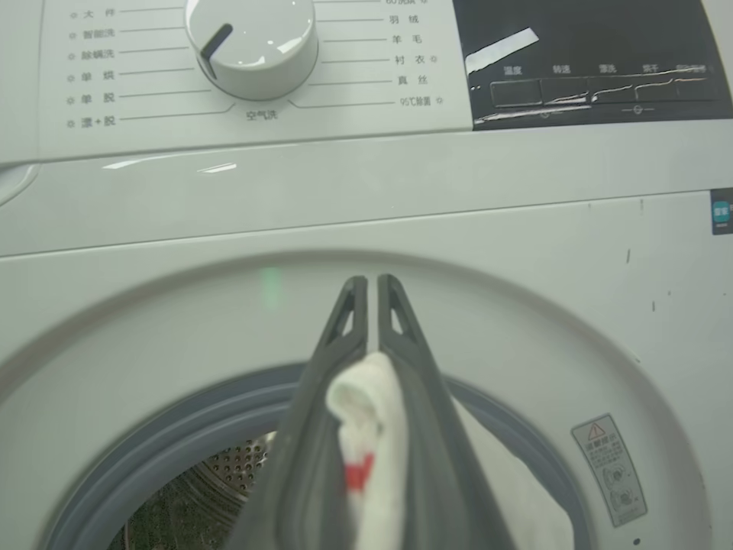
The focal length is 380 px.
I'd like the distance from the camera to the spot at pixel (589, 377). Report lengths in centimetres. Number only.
21.1

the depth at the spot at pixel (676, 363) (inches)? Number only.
7.8

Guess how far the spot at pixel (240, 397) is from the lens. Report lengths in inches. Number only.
7.8

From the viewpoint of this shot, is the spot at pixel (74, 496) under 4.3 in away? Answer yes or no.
No.

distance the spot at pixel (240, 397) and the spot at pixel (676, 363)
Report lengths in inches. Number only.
9.3

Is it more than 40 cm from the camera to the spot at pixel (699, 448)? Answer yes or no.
No.

